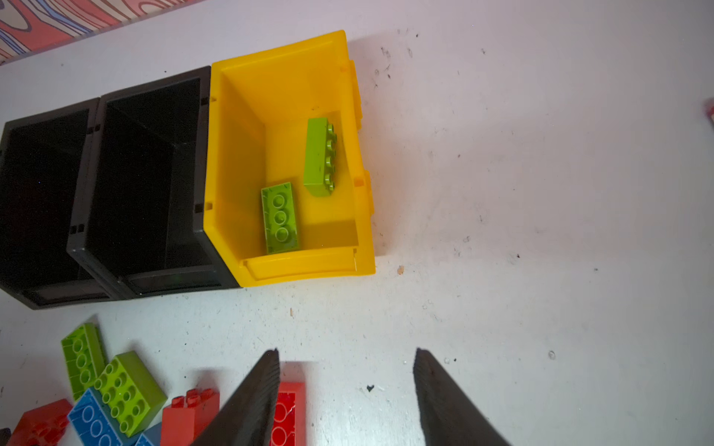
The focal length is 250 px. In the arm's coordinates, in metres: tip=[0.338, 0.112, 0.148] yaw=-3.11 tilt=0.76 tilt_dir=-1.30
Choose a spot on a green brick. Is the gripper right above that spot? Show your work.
Green brick: pixel (321, 147)
Going straight down, the gripper lands at: (373, 323)
Offset right in the picture ~ -0.039 m
Offset up in the picture ~ 0.146 m
Picture right, in the arm's axes = (cos(yaw), sin(yaw)) = (cos(-3.11), sin(-3.11)) = (-1.000, -0.032)
Picture up, in the arm's axes = (-sin(yaw), cos(yaw)) = (0.032, -1.000)
Move = offset right * picture right + offset up * picture up = -0.039 * (-1.000, -0.032) + 0.146 * (0.032, -1.000) = (0.044, -0.145) m
Target = tip + move = (0.338, 0.112) + (0.044, -0.145) = (0.382, -0.033) m
Distance to move = sqrt(0.044**2 + (-0.145)**2) = 0.152 m
Lined up (within 0.02 m)? 0.152 >= 0.02, so no
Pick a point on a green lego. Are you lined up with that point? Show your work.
Green lego: pixel (135, 398)
Going straight down, the gripper lands at: (373, 323)
Offset right in the picture ~ -0.222 m
Offset up in the picture ~ -0.064 m
Picture right, in the arm's axes = (cos(yaw), sin(yaw)) = (cos(-3.11), sin(-3.11)) = (-1.000, -0.032)
Picture up, in the arm's axes = (-sin(yaw), cos(yaw)) = (0.032, -1.000)
Move = offset right * picture right + offset up * picture up = -0.222 * (-1.000, -0.032) + (-0.064) * (0.032, -1.000) = (0.220, 0.071) m
Target = tip + move = (0.338, 0.112) + (0.220, 0.071) = (0.558, 0.183) m
Distance to move = sqrt(0.220**2 + 0.071**2) = 0.231 m
Lined up (within 0.02 m)? 0.231 >= 0.02, so no
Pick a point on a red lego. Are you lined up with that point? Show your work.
Red lego: pixel (192, 412)
Going straight down, the gripper lands at: (373, 323)
Offset right in the picture ~ -0.149 m
Offset up in the picture ~ -0.064 m
Picture right, in the arm's axes = (cos(yaw), sin(yaw)) = (cos(-3.11), sin(-3.11)) = (-1.000, -0.032)
Picture up, in the arm's axes = (-sin(yaw), cos(yaw)) = (0.032, -1.000)
Move = offset right * picture right + offset up * picture up = -0.149 * (-1.000, -0.032) + (-0.064) * (0.032, -1.000) = (0.147, 0.069) m
Target = tip + move = (0.338, 0.112) + (0.147, 0.069) = (0.485, 0.181) m
Distance to move = sqrt(0.147**2 + 0.069**2) = 0.162 m
Lined up (within 0.02 m)? 0.162 >= 0.02, so no
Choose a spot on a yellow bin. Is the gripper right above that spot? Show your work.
Yellow bin: pixel (283, 86)
Going straight down, the gripper lands at: (373, 323)
Offset right in the picture ~ -0.070 m
Offset up in the picture ~ 0.199 m
Picture right, in the arm's axes = (cos(yaw), sin(yaw)) = (cos(-3.11), sin(-3.11)) = (-1.000, -0.032)
Picture up, in the arm's axes = (-sin(yaw), cos(yaw)) = (0.032, -1.000)
Move = offset right * picture right + offset up * picture up = -0.070 * (-1.000, -0.032) + 0.199 * (0.032, -1.000) = (0.076, -0.197) m
Target = tip + move = (0.338, 0.112) + (0.076, -0.197) = (0.414, -0.085) m
Distance to move = sqrt(0.076**2 + (-0.197)**2) = 0.211 m
Lined up (within 0.02 m)? 0.211 >= 0.02, so no
